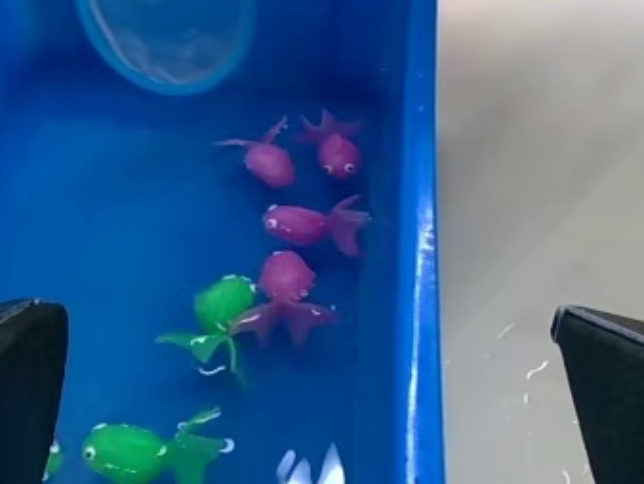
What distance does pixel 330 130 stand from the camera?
0.32 metres

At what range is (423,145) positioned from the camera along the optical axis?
22.9cm

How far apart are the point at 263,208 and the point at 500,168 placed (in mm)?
115

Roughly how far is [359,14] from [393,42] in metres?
0.02

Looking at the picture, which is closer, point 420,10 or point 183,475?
point 183,475

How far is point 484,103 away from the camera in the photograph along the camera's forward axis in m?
0.37

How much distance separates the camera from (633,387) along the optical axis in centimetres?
8.2

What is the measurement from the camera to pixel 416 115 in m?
0.24

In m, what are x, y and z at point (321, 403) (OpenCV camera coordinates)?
(-0.001, 0.049, 0.224)

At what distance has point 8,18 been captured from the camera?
1.008 feet

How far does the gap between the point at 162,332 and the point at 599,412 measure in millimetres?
174

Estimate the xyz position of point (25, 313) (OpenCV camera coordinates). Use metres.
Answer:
(-0.034, 0.008, 0.084)

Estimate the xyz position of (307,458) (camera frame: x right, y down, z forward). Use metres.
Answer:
(-0.004, 0.062, 0.212)

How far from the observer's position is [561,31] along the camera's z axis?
43.6 cm

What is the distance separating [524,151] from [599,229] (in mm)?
54

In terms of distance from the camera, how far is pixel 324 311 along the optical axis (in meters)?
0.24

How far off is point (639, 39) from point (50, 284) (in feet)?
1.15

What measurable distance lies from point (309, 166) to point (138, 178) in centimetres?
6.8

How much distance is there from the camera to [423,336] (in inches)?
7.10

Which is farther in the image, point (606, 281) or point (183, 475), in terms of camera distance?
point (606, 281)
